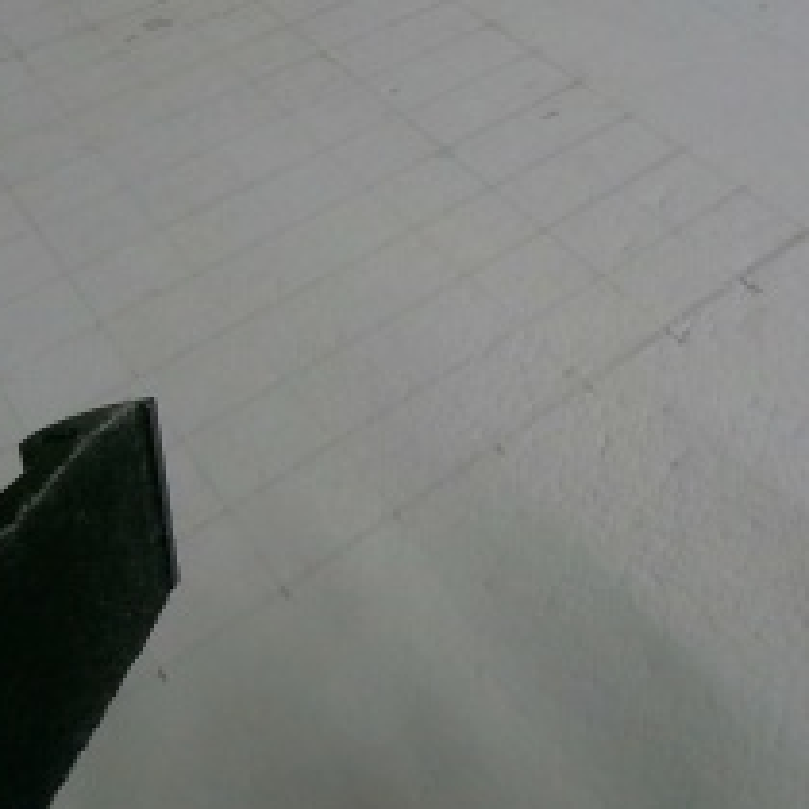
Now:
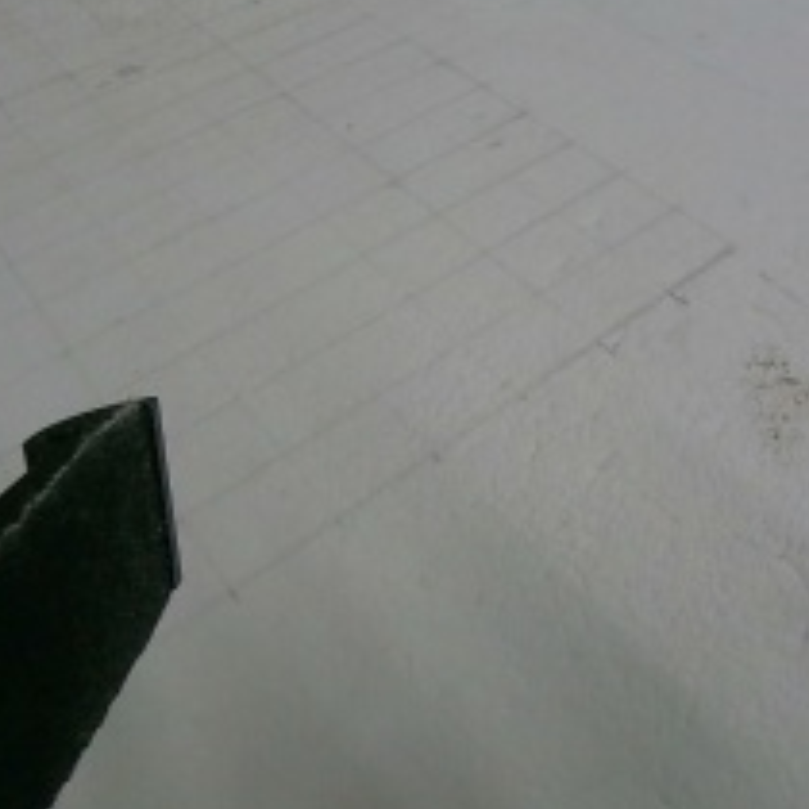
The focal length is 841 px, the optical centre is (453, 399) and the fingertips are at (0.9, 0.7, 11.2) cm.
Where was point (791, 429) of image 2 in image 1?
out of view
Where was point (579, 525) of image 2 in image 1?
[654, 526]
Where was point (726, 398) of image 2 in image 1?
[804, 394]
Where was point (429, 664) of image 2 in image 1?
[497, 673]
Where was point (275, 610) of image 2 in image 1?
[329, 609]
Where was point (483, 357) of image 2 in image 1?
[544, 342]
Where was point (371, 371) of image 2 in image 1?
[426, 354]
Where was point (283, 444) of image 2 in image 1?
[334, 431]
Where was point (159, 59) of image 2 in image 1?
[189, 13]
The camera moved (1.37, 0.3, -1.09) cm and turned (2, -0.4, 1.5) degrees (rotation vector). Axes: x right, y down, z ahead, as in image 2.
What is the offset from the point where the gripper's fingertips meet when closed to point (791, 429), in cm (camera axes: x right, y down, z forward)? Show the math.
Same point in image 1: out of view, so can't triangulate
Depth ≈ 17.2 cm
Right of the camera = (x - centre x) × depth / focal length = (791 - 453) × 17.2 / 841 = 6.9 cm
Down from the camera = (y - centre y) × depth / focal length = (429 - 399) × 17.2 / 841 = 0.6 cm
From the fingertips = (right, down, depth) - fingertips = (6.9, 0.6, 17.2) - (0.9, 0.7, 11.2) = (6.0, -0.1, 6.0) cm
Between the fingers? no
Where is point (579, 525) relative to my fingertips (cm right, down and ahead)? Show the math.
Same point in image 1: (654, 526)
Lens distortion: small
With the camera's turn undone = (654, 526) rotated by (-2, 0.4, -1.5) degrees = (665, 551)
Parallax in x = 665 - 579 = 86 px
Pixels from centre = 665 - 453 = 212 px
Depth = (focal length × move right - pixels from centre × move ahead) / parallax = (841 × 1.37 - 212 × (-1.09)) / 86 = (1152.17 - (-231.08)) / 86 = 1383.25 / 86 = 16.1 cm
Right of the camera = (x - centre x) × depth / focal length = (579 - 453) × 16.1 / 841 = 2.4 cm
Down from the camera = (y - centre y) × depth / focal length = (525 - 399) × 16.1 / 841 = 2.4 cm
From the fingertips = (right, down, depth) - fingertips = (2.4, 2.4, 16.1) - (0.9, 0.7, 11.2) = (1.5, 1.7, 4.9) cm
Between the fingers? no
